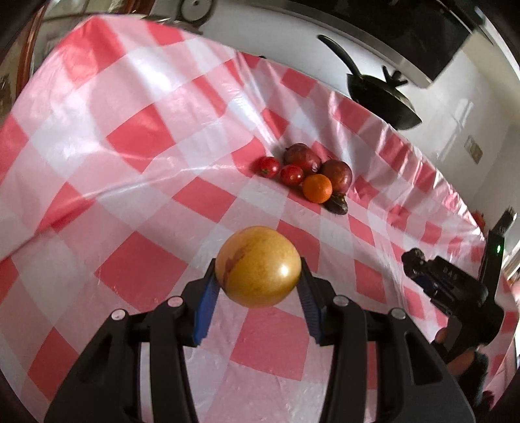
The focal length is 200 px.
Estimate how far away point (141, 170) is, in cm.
17.8
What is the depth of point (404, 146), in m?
0.29
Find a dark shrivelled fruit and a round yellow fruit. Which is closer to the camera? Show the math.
Dark shrivelled fruit: pixel (337, 205), depth: about 29.9 cm
Round yellow fruit: pixel (257, 266), depth: about 9.2 cm
Comparison: 9.2 < 29.9
Closer to the camera: round yellow fruit
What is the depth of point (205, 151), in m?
0.23
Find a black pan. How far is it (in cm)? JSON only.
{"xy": [380, 94], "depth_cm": 42.2}
